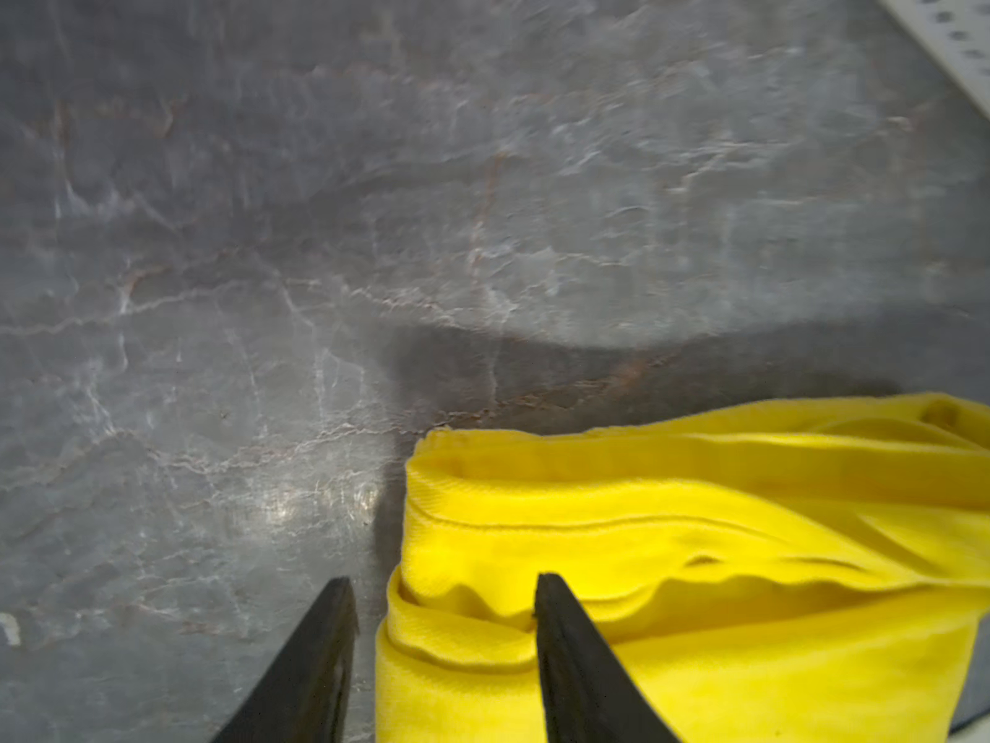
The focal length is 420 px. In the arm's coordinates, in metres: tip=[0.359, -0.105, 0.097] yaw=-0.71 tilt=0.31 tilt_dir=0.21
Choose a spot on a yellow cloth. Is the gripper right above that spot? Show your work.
Yellow cloth: pixel (783, 548)
Spot straight below the gripper: (406, 490)
Error right in the picture ≈ 0.133 m
Error up in the picture ≈ -0.023 m
Picture right, in the arm's axes = (cos(yaw), sin(yaw)) = (cos(-0.71), sin(-0.71)) = (0.758, -0.652)
Picture up, in the arm's axes = (-sin(yaw), cos(yaw)) = (0.652, 0.758)
Move = error right · picture right + error up · picture up = 0.133 · (0.758, -0.652) + (-0.023) · (0.652, 0.758) = (0.086, -0.104) m
Target = tip + move = (0.359, -0.105) + (0.086, -0.104) = (0.445, -0.209) m
Length of the move = √(0.086² + (-0.104)²) = 0.135 m
Lined up (within 0.02 m)? 0.135 ≥ 0.02, so no
